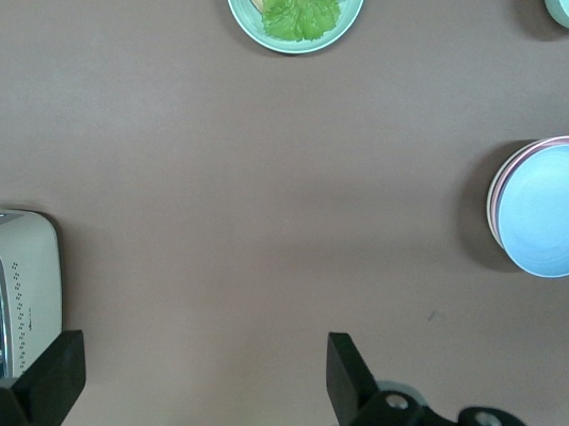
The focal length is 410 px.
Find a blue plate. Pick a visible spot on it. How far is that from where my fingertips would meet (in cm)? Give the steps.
Where the fingertips would meet: at (205, 357), depth: about 16.4 cm
Blue plate: at (534, 199), depth: about 62.3 cm
Forward = object depth - fingertip depth = 62.3 - 16.4 = 45.9 cm
Right of the fingertips: about 47.2 cm
Down from the fingertips: about -6.5 cm
Distance = sqrt(forward^2 + right^2 + down^2) = sqrt(45.9^2 + 47.2^2 + (-6.5)^2) = 66.2 cm
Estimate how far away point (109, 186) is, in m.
0.637
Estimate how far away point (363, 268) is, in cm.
66.1
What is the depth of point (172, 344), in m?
0.676
